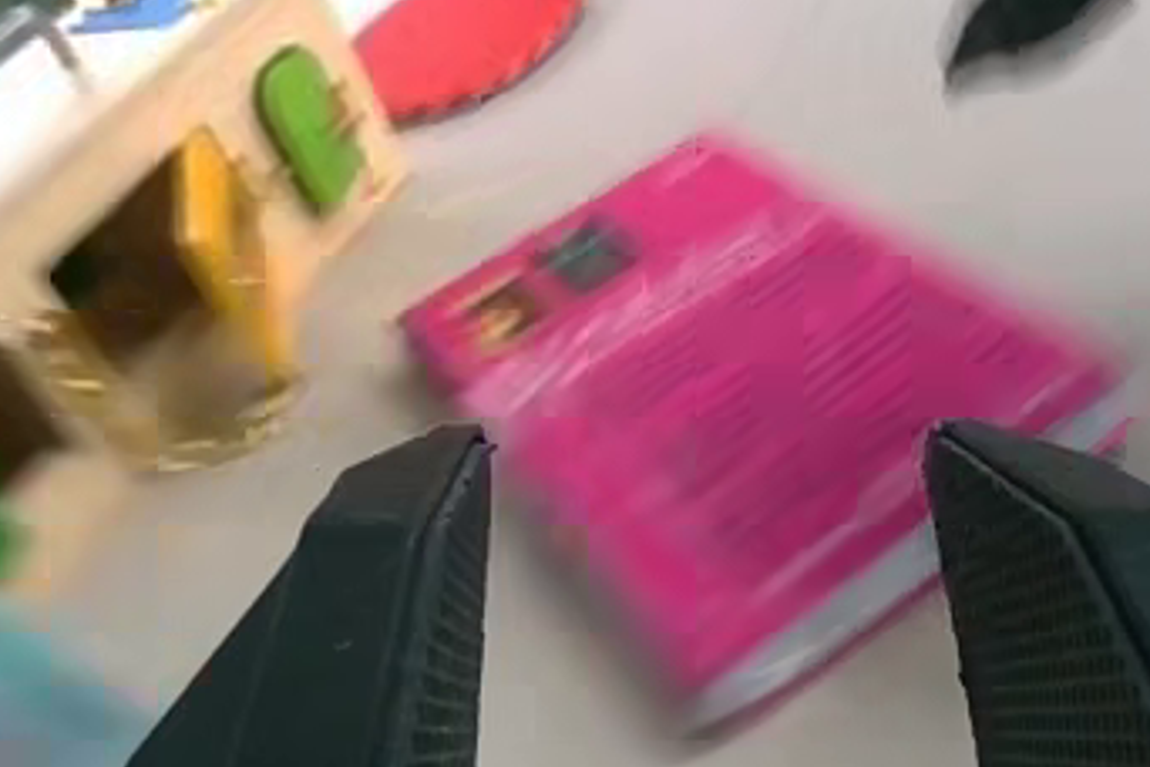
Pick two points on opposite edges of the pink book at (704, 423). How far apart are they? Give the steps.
Actual size ~ 15.2 cm
Opposite edges: (558, 531), (930, 259)
Size in the image = sqrt((930 - 558)**2 + (531 - 259)**2) = 461 px
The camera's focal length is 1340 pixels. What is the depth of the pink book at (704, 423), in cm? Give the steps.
Depth = focal length * actual size / size in the image = 1340 * 15.2 / 461 = 44.2 cm
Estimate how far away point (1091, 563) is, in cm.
7.5
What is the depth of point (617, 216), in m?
0.52
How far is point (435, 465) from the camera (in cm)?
8.8
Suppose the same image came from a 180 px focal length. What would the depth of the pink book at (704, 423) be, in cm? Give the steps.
Depth = focal length * actual size / size in the image = 180 * 15.2 / 461 = 5.9 cm
